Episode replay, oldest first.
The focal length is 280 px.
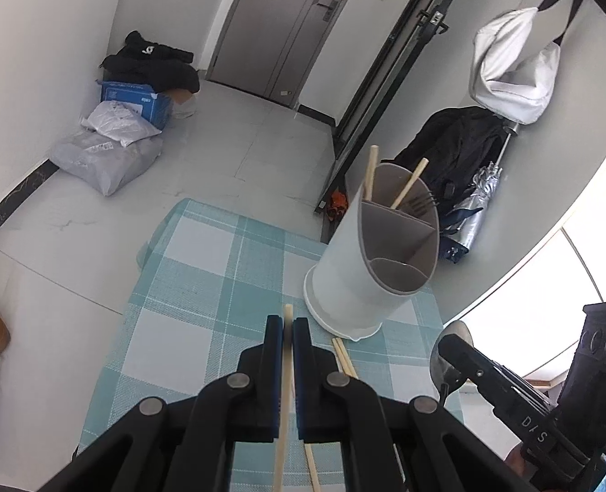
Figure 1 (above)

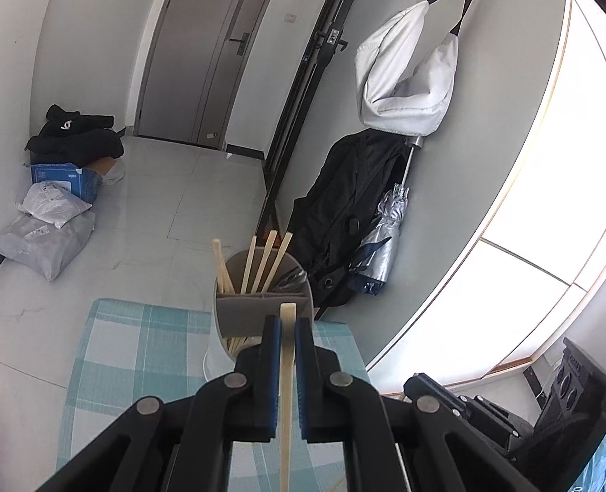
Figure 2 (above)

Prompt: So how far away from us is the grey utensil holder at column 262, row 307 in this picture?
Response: 11.6 in

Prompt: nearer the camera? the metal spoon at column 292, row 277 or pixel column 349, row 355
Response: The metal spoon at column 292, row 277

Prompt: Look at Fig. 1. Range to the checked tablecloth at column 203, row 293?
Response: 11.0 in

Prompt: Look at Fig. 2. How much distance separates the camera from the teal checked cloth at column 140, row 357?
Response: 12.1 in

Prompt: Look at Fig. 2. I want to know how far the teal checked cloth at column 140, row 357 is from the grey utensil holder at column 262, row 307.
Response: 7.6 in

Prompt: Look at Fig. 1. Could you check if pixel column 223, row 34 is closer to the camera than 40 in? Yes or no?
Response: No

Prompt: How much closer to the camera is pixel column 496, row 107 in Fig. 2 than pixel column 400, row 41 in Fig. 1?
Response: 45.4 in

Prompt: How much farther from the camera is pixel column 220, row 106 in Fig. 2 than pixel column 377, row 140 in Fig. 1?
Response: 37.4 in

